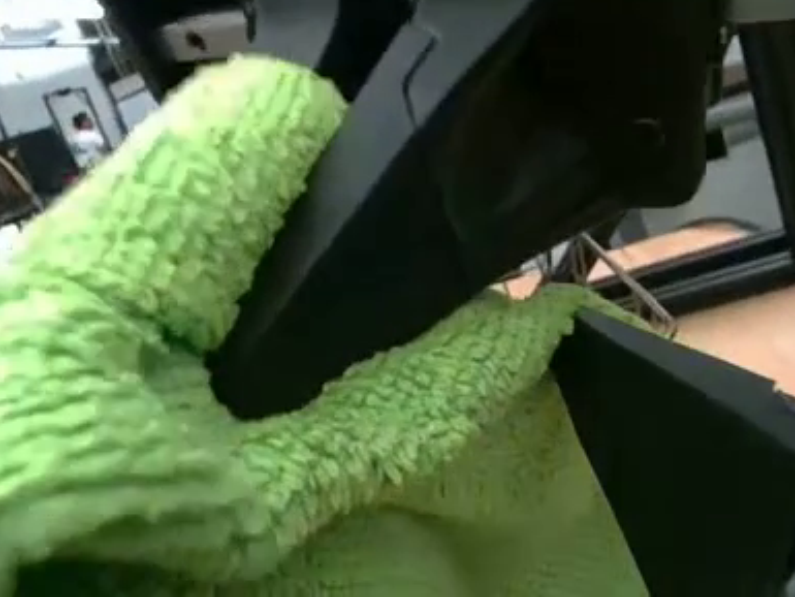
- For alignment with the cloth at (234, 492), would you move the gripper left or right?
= left
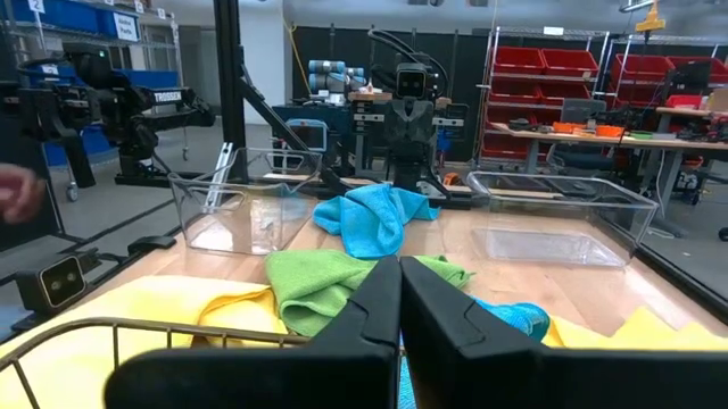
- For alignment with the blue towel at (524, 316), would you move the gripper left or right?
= right
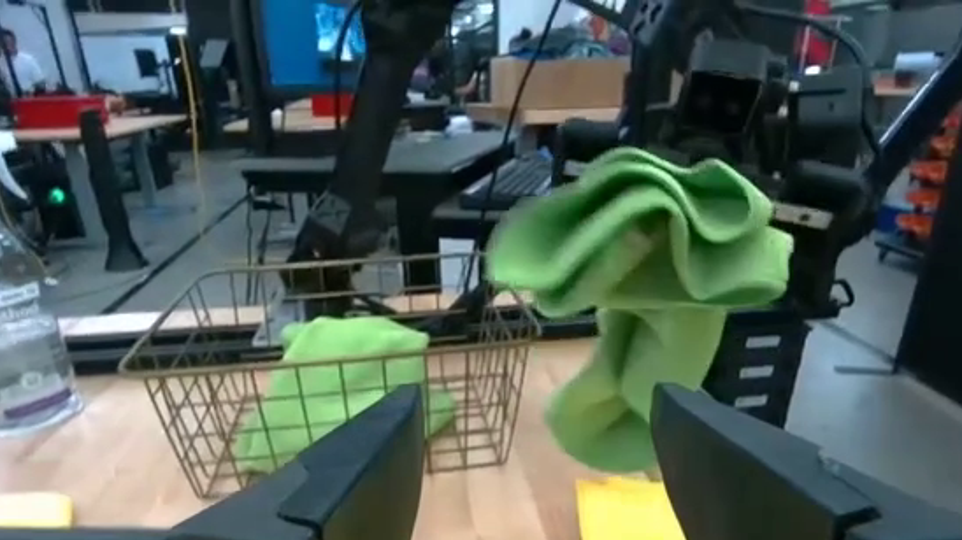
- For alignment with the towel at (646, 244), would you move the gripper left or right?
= right
